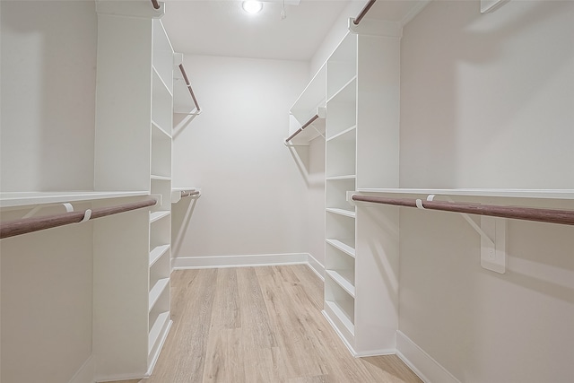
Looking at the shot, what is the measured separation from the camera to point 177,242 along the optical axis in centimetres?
344

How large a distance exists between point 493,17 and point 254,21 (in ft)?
7.19

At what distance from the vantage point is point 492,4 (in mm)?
1052

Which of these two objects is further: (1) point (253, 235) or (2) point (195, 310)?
(1) point (253, 235)

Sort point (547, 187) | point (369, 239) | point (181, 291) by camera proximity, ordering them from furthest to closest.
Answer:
1. point (181, 291)
2. point (369, 239)
3. point (547, 187)

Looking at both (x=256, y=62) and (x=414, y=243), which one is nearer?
(x=414, y=243)

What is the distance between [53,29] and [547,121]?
1.84 meters

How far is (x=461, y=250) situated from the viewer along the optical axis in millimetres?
1276

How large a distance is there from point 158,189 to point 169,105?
1.93 feet

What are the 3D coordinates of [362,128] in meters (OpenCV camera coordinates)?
(0.44, -0.37, 1.71)

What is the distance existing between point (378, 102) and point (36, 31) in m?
1.61

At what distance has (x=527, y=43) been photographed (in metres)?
1.00

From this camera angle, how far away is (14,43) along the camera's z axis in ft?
3.28

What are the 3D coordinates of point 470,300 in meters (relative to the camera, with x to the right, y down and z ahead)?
(0.77, 0.46, 1.23)

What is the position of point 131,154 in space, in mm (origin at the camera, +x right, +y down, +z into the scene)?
(-803, -190, 1511)

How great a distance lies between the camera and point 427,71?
4.98 feet

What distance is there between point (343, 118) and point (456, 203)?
1.38 m

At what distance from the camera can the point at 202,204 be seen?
3492mm

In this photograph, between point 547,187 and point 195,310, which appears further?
point 195,310

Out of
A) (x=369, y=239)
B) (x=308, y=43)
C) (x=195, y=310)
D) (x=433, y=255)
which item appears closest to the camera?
(x=433, y=255)

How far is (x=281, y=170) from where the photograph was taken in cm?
364

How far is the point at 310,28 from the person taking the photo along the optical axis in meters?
2.89

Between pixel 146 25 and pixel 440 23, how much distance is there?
1.48 m
